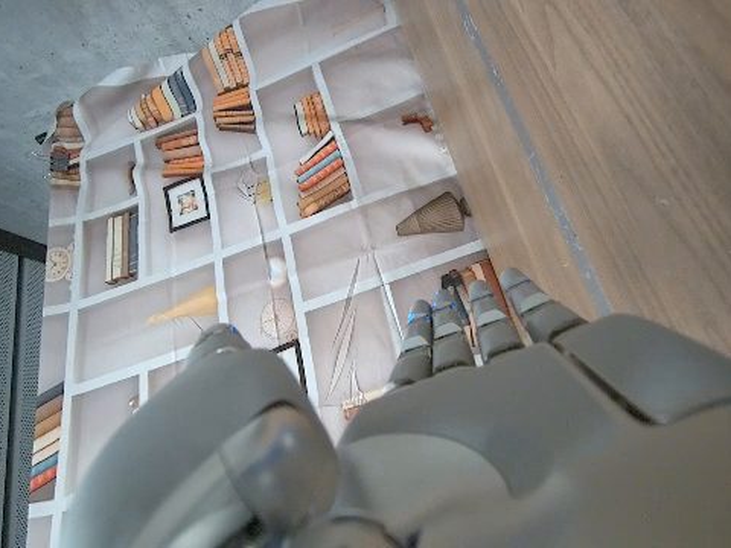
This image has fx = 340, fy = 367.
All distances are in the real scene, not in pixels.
Going straight from the point at (676,274) to the point at (343,143) covers 62.2 centimetres.
The Euclidean distance from the point at (539,107) to the point at (373,25) measures 65.0 centimetres.
Along the viewing axis, the point at (343,143) lies beyond the point at (539,107) by 43.1 centimetres.
In this photo, of the point at (676,274) and the point at (58,209), the more distant one is the point at (58,209).
